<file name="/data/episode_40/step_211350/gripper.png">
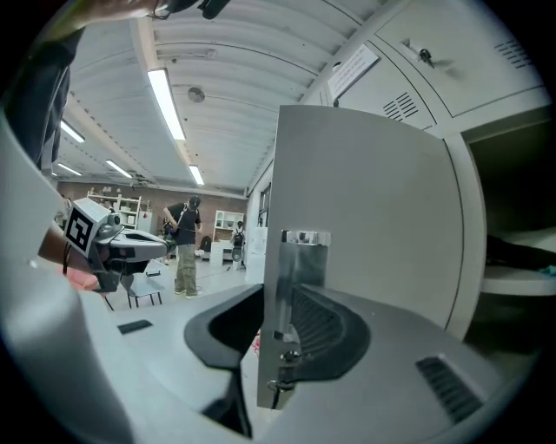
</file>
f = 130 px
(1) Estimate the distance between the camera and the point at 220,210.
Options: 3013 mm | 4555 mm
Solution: 4555 mm
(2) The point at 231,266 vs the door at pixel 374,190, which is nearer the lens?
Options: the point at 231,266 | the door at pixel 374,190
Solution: the door at pixel 374,190
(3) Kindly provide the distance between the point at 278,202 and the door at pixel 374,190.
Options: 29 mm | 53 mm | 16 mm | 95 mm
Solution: 95 mm
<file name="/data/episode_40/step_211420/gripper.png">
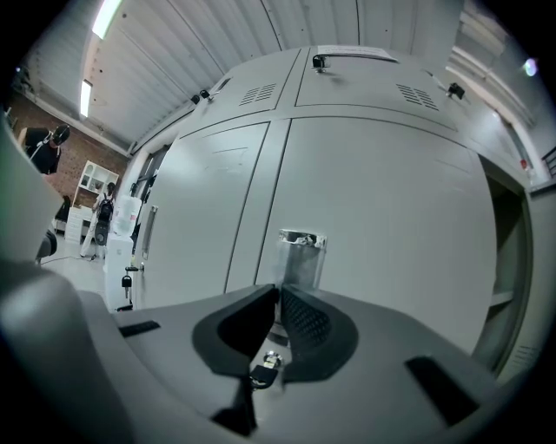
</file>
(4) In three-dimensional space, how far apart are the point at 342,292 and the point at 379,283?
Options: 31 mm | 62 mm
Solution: 31 mm
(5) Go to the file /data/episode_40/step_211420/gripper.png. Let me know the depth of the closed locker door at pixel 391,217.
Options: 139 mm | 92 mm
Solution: 92 mm
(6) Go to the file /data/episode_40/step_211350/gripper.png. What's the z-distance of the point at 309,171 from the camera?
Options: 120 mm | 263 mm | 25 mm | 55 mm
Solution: 120 mm
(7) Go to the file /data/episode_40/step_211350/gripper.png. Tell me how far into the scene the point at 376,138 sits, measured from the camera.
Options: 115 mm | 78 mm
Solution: 115 mm
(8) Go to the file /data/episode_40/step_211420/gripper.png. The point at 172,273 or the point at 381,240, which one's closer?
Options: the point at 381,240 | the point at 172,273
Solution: the point at 381,240
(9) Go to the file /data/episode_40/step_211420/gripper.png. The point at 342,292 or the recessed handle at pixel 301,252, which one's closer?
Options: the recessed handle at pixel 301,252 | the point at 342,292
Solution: the point at 342,292
